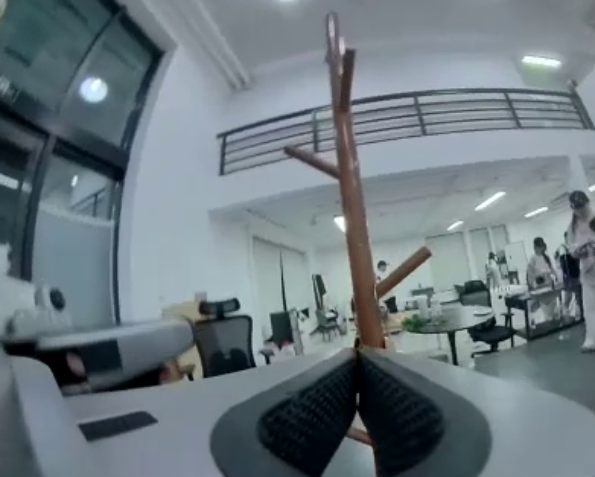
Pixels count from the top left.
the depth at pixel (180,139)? 3.14 meters
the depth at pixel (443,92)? 2.74 meters
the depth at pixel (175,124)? 3.05 meters
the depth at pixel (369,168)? 2.84 meters
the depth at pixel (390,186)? 3.48 meters
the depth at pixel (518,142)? 2.14 meters
